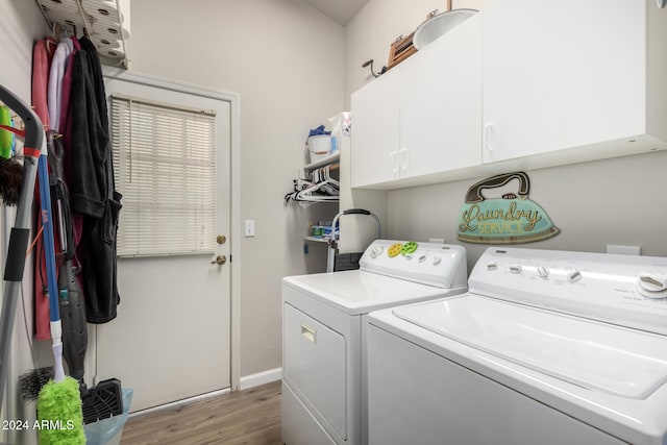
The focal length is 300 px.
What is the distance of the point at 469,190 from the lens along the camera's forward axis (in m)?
1.65

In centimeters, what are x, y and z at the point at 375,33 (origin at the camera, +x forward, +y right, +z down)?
(237, 34, -150)

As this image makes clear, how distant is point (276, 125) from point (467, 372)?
87.0 inches

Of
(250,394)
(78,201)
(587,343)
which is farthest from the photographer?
(250,394)

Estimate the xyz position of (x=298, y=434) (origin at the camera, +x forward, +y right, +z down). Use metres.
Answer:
(1.47, -0.17, 1.04)

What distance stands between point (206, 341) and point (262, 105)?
6.01 ft

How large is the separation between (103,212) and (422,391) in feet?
5.53

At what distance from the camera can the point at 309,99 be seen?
2.57 meters

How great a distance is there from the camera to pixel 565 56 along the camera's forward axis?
96 centimetres

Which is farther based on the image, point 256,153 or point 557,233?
point 256,153

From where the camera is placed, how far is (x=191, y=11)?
6.86 feet

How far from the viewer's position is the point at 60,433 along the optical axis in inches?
37.1

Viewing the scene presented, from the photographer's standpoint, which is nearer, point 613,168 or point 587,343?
point 587,343

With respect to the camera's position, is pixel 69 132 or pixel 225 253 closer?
pixel 69 132

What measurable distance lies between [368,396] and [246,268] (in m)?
1.51

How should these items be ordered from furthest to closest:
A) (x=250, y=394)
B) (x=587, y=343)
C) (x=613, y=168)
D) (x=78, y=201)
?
(x=250, y=394), (x=78, y=201), (x=613, y=168), (x=587, y=343)

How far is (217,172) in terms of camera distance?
2199 millimetres

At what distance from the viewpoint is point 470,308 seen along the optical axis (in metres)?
1.09

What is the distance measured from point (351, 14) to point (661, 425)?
3050 mm

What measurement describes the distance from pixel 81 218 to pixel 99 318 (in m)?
0.54

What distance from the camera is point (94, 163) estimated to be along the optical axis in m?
1.51

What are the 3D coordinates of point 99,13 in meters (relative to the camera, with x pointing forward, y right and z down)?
(1.44, -1.13, -1.01)

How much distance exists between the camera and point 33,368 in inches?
49.3
